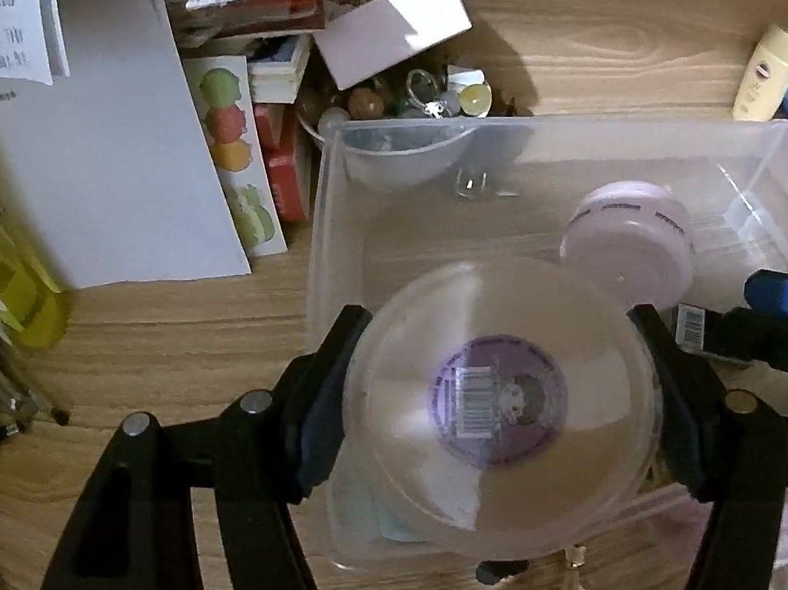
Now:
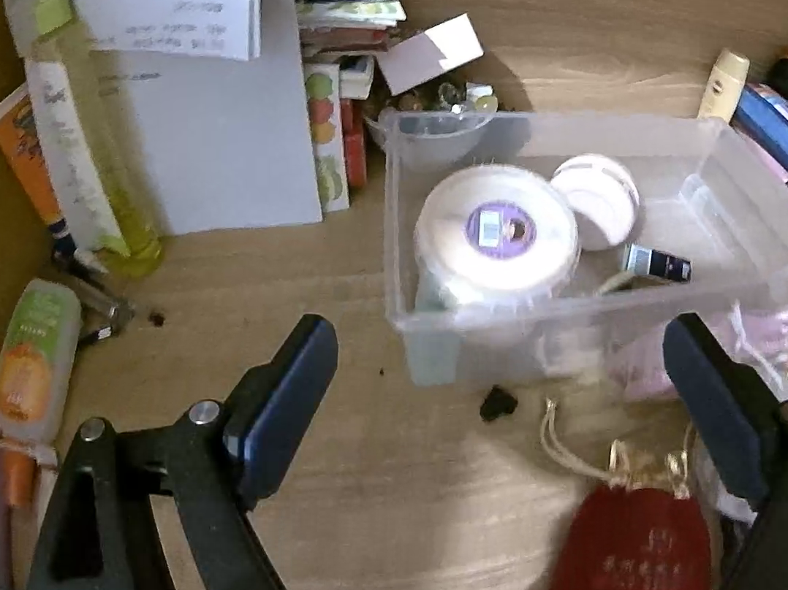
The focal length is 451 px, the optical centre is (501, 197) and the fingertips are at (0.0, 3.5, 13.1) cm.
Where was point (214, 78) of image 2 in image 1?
[77, 91]
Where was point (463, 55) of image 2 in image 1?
[442, 28]
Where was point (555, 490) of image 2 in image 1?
out of view
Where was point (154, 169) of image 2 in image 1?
[38, 210]
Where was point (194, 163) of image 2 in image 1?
[77, 203]
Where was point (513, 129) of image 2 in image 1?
[511, 137]
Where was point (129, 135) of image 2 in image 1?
[1, 172]
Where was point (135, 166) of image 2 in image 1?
[15, 207]
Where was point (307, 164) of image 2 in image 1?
[217, 200]
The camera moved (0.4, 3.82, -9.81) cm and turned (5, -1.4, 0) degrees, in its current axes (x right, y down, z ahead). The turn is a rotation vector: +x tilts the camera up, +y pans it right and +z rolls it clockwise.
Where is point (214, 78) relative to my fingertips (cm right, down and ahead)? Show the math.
In image 1: (77, 91)
Lens distortion: too large to triangulate
Depth by eye ≈ 21.5 cm
Right of the camera ≈ -16.6 cm
Down from the camera ≈ -6.9 cm
From the fingertips = (right, down, depth) − fingertips = (-16.6, -6.9, 21.5) − (0.0, 3.5, 13.1) = (-16.6, -10.4, 8.4) cm
Between the fingers? no
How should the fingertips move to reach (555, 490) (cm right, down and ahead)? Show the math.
In image 1: out of view, so can't triangulate
Depth by eye ≈ 17.8 cm
Right of the camera ≈ 2.5 cm
Down from the camera ≈ 13.7 cm
From the fingertips = (right, down, depth) − fingertips = (2.5, 13.7, 17.8) − (0.0, 3.5, 13.1) = (2.5, 10.2, 4.7) cm
Between the fingers? no
